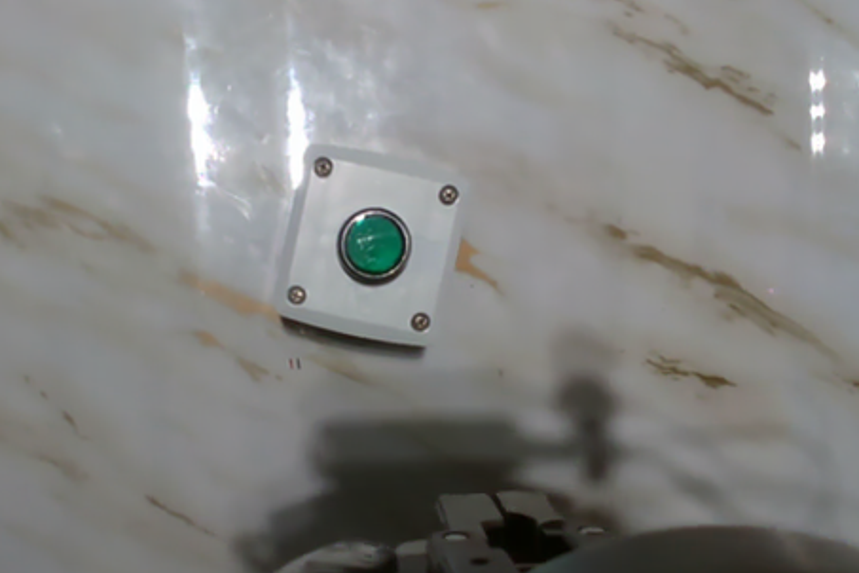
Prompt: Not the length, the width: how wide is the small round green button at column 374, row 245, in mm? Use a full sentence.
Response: The real width of the small round green button at column 374, row 245 is roughly 29 millimeters.

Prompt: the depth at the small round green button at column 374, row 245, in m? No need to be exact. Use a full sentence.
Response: Along the camera's viewing axis, the small round green button at column 374, row 245 is 0.34 meters out.

